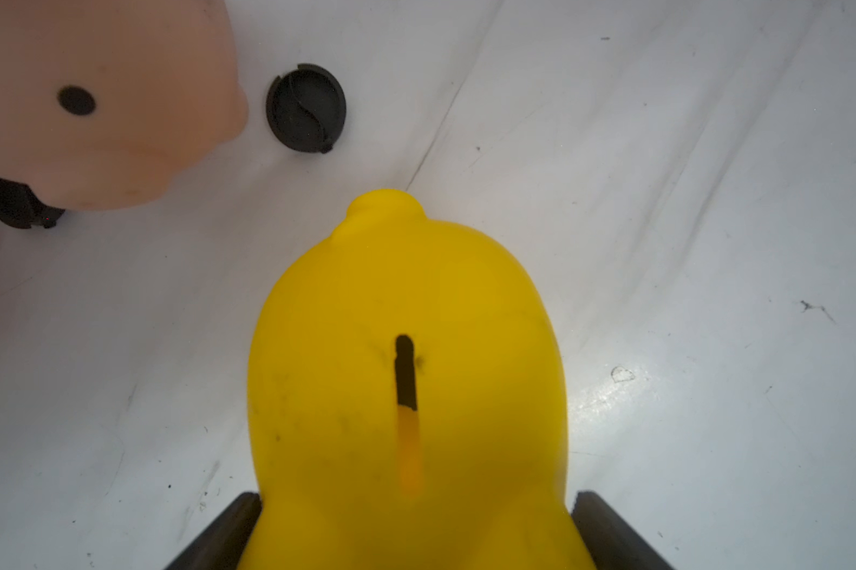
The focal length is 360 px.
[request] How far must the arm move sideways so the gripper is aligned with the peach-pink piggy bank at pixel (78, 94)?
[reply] It's 3.5 in to the left.
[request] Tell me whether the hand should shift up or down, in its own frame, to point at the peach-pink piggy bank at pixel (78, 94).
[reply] It's up.
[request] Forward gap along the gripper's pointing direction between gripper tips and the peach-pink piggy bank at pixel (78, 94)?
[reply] It's 1.8 in.
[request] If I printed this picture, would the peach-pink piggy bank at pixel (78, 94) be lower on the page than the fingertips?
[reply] No.
